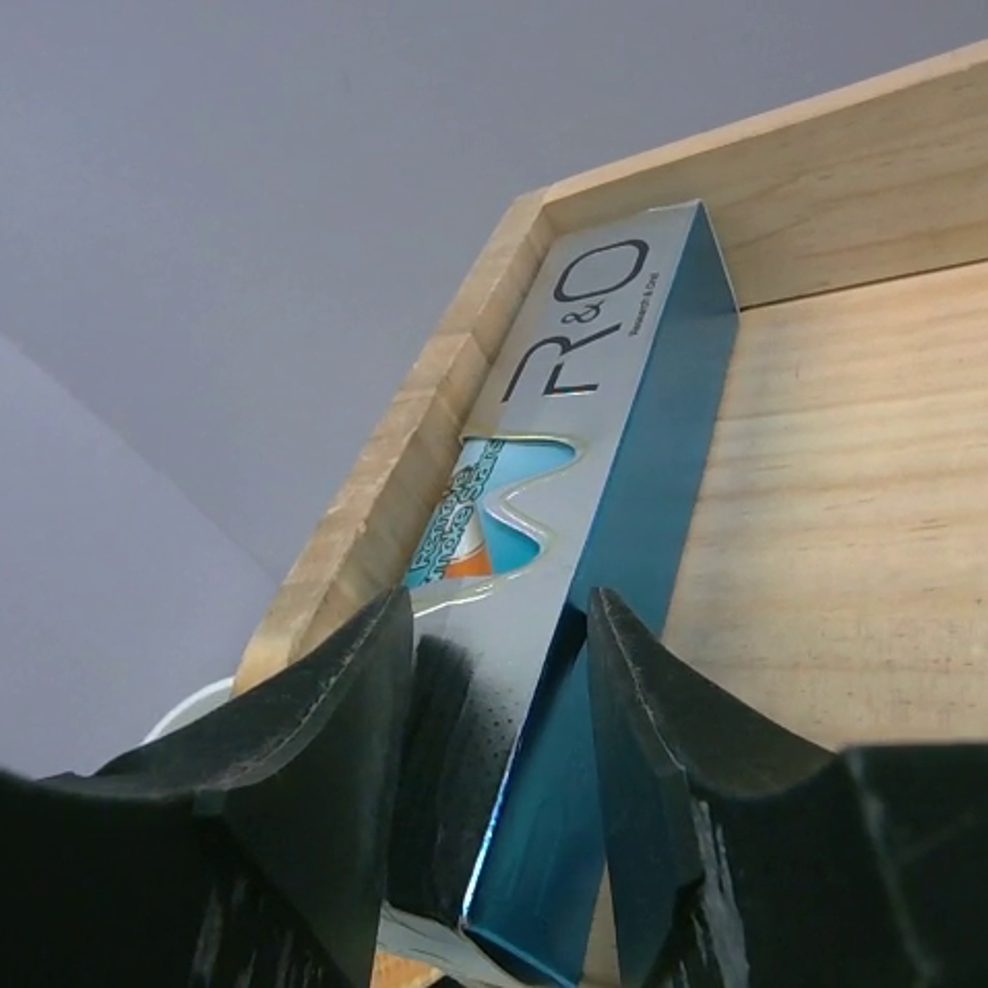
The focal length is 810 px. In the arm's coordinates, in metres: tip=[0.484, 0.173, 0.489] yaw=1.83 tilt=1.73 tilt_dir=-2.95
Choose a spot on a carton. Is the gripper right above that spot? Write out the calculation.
Carton: pixel (577, 373)
Where the gripper would land: (497, 607)
Gap right in the picture ≈ 0.020 m
Gap up in the picture ≈ 0.065 m
Picture right, in the arm's axes = (cos(yaw), sin(yaw)) = (cos(1.83), sin(1.83)) = (-0.256, 0.967)
Picture up, in the arm's axes = (-sin(yaw), cos(yaw)) = (-0.967, -0.256)
Move = gap right × picture right + gap up × picture up = 0.020 × (-0.256, 0.967) + 0.065 × (-0.967, -0.256) = (-0.068, 0.003) m
Goal = tip + move = (0.484, 0.173) + (-0.068, 0.003) = (0.416, 0.176) m
Length of the move = √((-0.068)² + 0.003²) = 0.068 m
Lined up (within 0.02 m)? 0.068 ≥ 0.02, so no
